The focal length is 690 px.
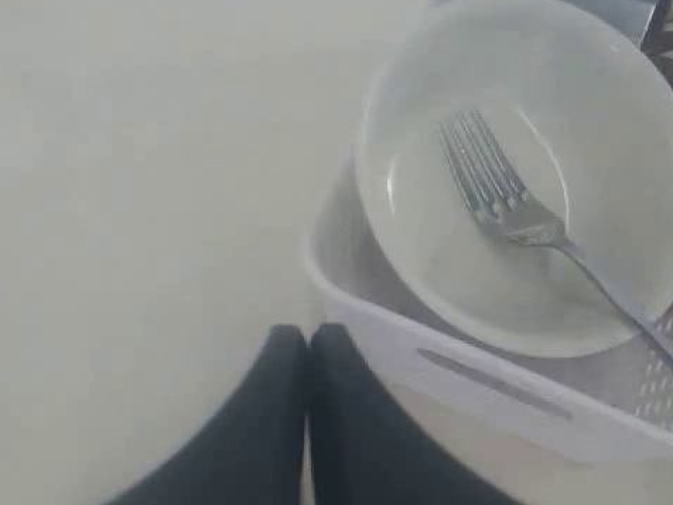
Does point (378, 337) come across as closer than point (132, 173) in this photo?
Yes

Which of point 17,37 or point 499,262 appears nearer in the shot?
point 499,262

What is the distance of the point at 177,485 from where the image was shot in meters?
0.069

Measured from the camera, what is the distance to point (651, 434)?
0.690 ft

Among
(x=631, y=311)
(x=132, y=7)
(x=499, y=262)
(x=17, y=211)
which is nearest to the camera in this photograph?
(x=631, y=311)

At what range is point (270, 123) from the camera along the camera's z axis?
351 mm

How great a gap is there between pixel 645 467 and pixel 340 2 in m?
0.274

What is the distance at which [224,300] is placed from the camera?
31.3cm

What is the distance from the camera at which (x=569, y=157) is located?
0.932 ft

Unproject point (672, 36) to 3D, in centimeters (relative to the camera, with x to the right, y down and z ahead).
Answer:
(14.6, -9.4, 30.5)

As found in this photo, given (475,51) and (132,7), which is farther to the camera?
(132,7)

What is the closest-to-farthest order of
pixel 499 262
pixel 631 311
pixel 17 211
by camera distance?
1. pixel 631 311
2. pixel 499 262
3. pixel 17 211

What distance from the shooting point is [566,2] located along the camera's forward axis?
0.898 feet

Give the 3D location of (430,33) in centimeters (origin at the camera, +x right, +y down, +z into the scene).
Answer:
(3.6, -8.5, 26.6)

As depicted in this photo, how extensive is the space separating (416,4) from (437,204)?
0.531ft

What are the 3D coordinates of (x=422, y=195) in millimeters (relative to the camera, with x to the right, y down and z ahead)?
(34, -23, 277)

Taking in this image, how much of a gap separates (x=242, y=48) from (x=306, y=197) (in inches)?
3.86

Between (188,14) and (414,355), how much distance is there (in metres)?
0.241

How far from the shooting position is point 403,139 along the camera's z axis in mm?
275

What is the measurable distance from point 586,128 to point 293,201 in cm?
13.4

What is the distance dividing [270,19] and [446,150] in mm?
151

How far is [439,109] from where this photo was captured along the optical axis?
287 mm

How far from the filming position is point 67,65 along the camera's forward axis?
1.186ft
